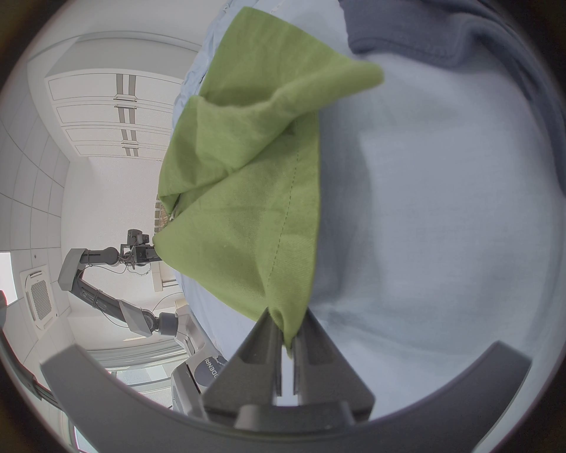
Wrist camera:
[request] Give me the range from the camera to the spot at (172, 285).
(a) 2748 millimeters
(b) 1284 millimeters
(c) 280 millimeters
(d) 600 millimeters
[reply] a
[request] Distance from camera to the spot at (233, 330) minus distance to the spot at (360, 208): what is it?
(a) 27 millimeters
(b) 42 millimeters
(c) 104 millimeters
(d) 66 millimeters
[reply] c
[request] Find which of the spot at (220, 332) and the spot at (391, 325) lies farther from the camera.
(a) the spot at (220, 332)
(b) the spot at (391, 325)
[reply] a
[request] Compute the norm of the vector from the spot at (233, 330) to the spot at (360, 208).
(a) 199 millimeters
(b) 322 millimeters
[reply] a
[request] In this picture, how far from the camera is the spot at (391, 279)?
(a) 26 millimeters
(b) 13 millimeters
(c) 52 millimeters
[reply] c
